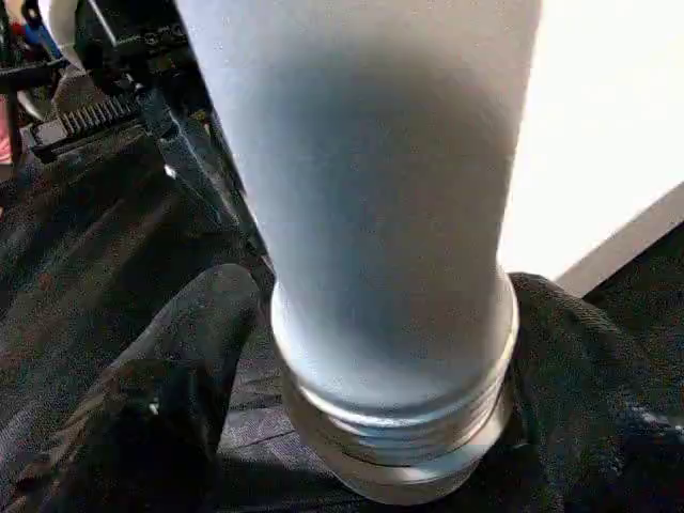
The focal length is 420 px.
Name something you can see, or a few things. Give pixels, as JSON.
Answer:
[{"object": "upright leg", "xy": [374, 191]}]

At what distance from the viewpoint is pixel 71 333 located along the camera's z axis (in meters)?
0.186

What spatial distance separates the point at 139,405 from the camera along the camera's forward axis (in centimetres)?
6.1

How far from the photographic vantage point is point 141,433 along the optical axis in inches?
2.42

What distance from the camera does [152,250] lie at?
0.214m
